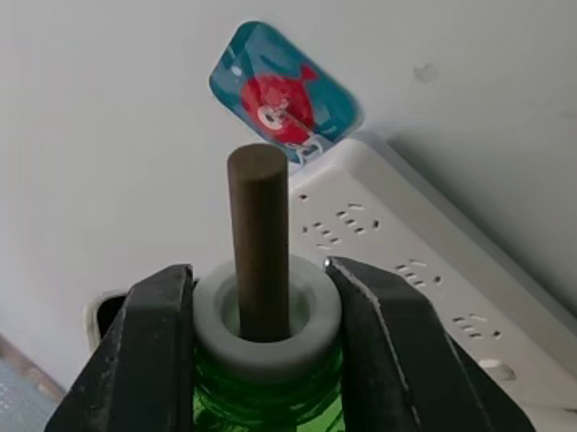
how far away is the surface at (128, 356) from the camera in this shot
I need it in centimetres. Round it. Roughly 7 centimetres.
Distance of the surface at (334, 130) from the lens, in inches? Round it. Roughly 13 inches.
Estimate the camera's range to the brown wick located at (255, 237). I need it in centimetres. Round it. Roughly 8 centimetres.
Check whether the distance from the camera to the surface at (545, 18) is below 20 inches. Yes.
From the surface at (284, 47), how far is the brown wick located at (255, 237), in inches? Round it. Roughly 9 inches.
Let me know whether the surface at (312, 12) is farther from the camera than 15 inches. No.
